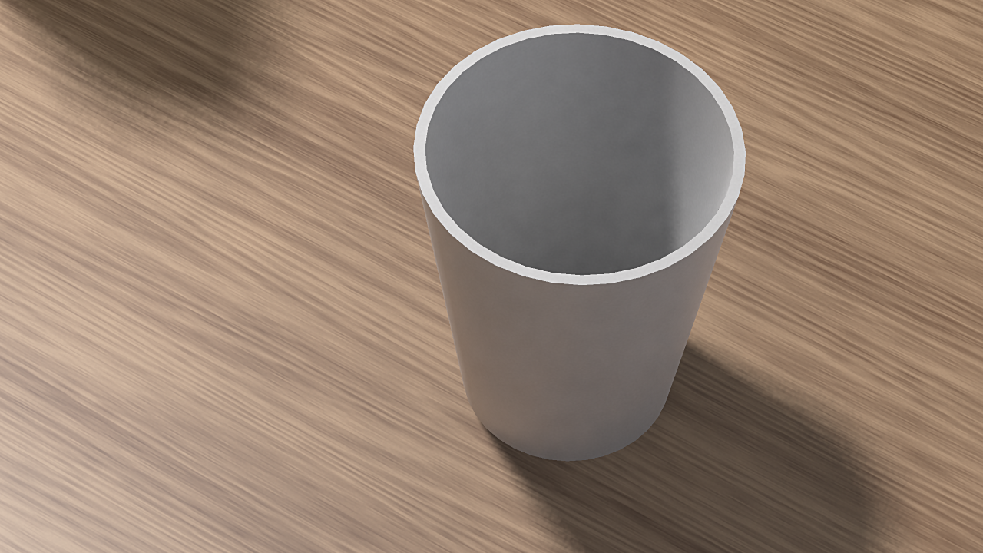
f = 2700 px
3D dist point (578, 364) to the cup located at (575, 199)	7 cm
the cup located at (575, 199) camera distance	77 cm
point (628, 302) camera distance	68 cm
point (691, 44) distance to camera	86 cm
